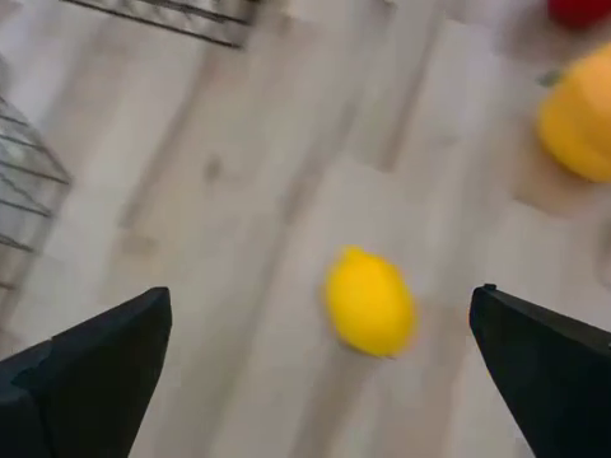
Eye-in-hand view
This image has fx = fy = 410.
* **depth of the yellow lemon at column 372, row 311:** 9.3 inches
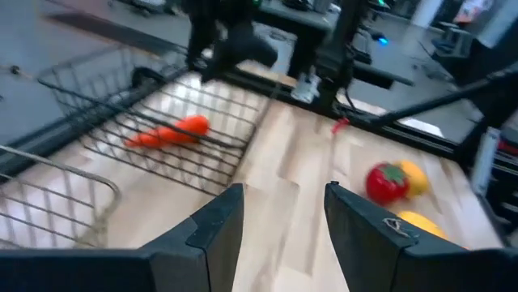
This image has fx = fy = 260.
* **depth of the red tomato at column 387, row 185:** 17.0 inches
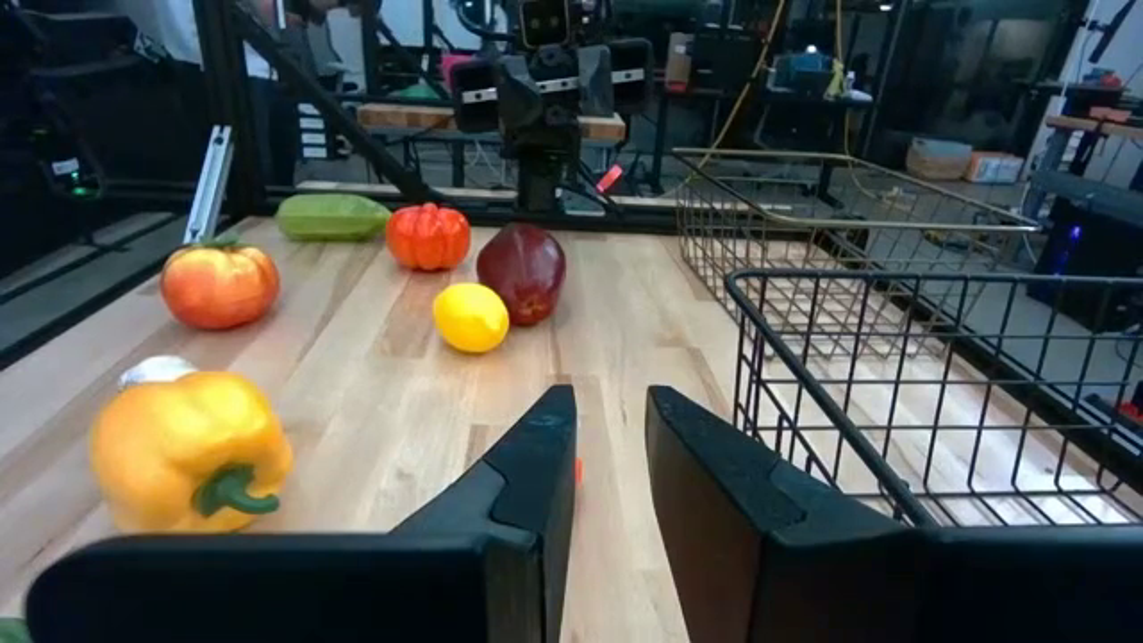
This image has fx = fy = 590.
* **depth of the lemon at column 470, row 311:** 16.8 inches
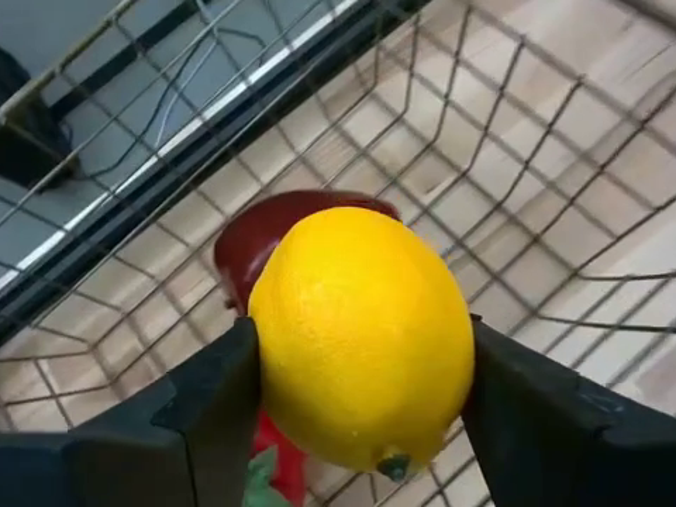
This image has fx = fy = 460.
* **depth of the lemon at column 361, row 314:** 3.4 inches
